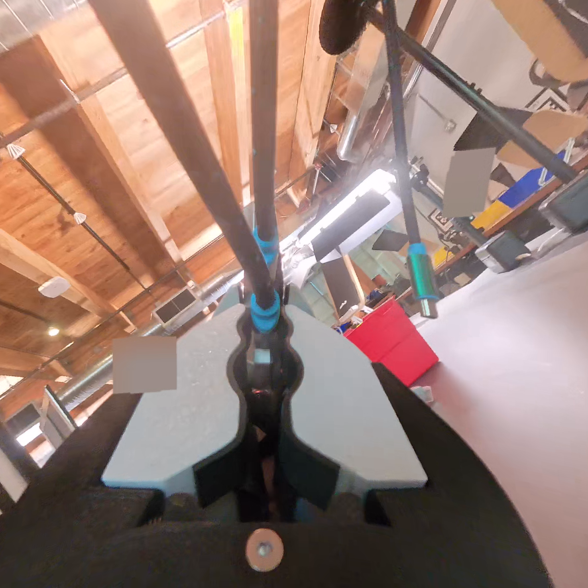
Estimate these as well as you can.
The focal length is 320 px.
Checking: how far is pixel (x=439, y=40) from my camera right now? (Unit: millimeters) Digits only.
4772
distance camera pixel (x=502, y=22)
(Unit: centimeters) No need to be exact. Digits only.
418
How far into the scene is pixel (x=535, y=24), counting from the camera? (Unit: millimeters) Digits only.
449
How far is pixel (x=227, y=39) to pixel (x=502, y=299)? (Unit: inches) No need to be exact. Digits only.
122
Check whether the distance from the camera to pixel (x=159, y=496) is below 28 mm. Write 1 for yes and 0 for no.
0
